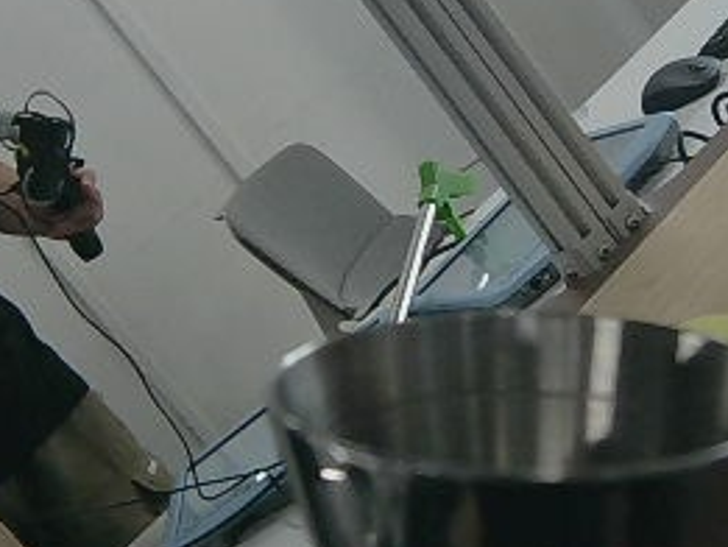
Tell me: the surface at 48,171 or the surface at 475,140, which is nearer the camera? Tell me briefly.
It's the surface at 475,140.
Out of the surface at 531,104 and the surface at 648,110, which is closer in? Tell me briefly.
It's the surface at 531,104.
How far off is the surface at 193,140 from the surface at 648,110? Tell me briefly.
They're about 1.50 m apart.
If you measured straight from the surface at 238,523 to the surface at 48,171 with a ruler, what would you get? Tell me briefly.
About 0.42 m apart.
Which one is closer up, the surface at 458,260 or the surface at 193,140? Tell me briefly.
The surface at 458,260, I think.
What distance is the surface at 238,523 from the camera at? Tell me briefly.
The depth is 1.22 m.
